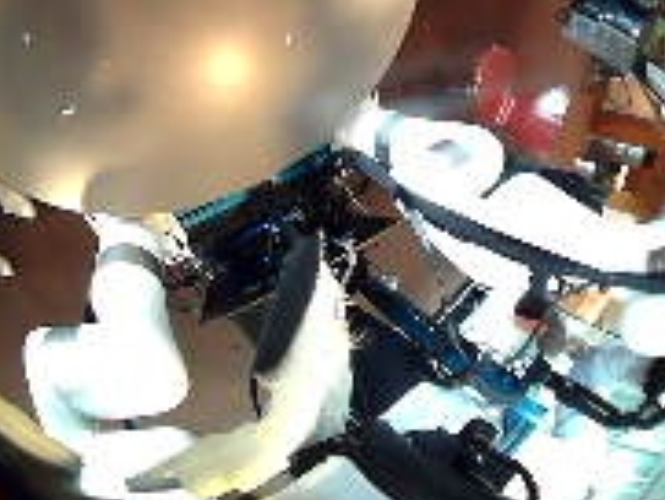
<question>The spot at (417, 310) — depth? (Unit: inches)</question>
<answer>33.3</answer>
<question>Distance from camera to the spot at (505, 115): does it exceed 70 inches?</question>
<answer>no</answer>
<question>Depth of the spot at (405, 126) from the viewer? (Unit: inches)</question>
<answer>15.0</answer>
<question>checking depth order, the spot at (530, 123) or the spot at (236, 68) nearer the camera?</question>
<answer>spot at (236, 68)</answer>
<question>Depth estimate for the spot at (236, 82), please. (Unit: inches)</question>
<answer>12.6</answer>
